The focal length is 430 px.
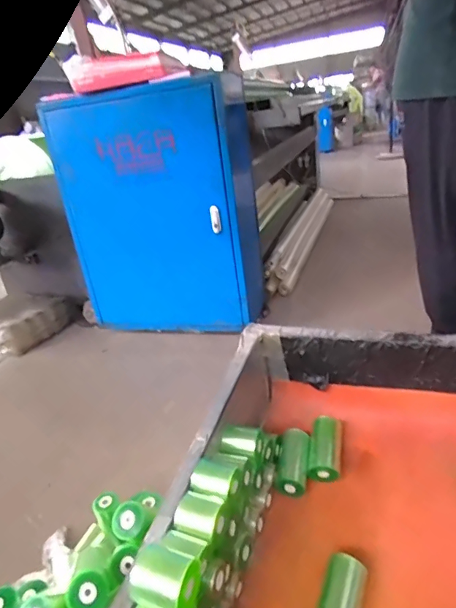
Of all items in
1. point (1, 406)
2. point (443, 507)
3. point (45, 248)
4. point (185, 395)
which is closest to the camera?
point (443, 507)

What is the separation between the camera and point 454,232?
101.3 cm

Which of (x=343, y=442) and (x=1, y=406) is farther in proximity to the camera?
(x=1, y=406)

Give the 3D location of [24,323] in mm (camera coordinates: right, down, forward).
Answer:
(-825, 79, 1736)

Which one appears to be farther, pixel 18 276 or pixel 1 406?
pixel 18 276

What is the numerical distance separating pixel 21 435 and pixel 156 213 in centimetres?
84.9

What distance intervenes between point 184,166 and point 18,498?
3.486 ft

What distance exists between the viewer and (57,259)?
1950mm

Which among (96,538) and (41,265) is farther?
(41,265)

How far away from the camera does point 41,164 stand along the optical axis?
6.126 feet

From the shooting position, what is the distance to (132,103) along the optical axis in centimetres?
126.7

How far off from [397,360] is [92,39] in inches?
57.92

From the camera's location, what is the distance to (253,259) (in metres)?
1.605

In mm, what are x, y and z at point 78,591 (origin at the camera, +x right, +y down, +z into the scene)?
(-197, 378, 564)

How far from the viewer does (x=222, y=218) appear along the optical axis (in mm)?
1410

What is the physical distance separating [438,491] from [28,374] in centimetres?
143.8

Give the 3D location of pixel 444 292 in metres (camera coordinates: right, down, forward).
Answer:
(0.561, -0.029, 1.109)

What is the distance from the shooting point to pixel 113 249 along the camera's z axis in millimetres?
1574

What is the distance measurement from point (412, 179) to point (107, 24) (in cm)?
118.3

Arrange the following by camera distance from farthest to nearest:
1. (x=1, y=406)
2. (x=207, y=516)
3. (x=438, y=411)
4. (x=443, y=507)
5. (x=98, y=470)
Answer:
(x=1, y=406) → (x=98, y=470) → (x=438, y=411) → (x=443, y=507) → (x=207, y=516)

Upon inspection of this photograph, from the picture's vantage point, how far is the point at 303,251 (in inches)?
110.20

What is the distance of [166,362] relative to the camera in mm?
1407

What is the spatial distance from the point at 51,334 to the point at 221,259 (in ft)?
2.808
